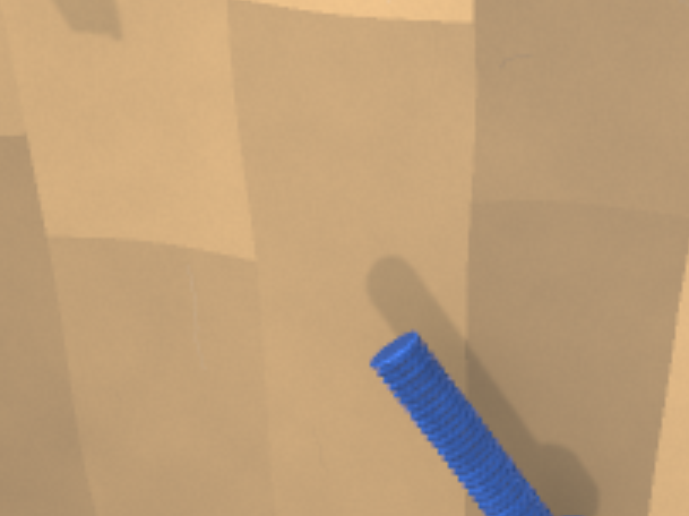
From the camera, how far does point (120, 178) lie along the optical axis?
0.183 metres

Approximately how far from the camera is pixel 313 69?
16.7 centimetres

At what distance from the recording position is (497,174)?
0.163 metres

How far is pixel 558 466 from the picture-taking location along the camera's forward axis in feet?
0.586

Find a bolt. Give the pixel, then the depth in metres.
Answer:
[490,476], 0.168 metres

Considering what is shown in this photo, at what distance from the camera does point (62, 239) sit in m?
0.191
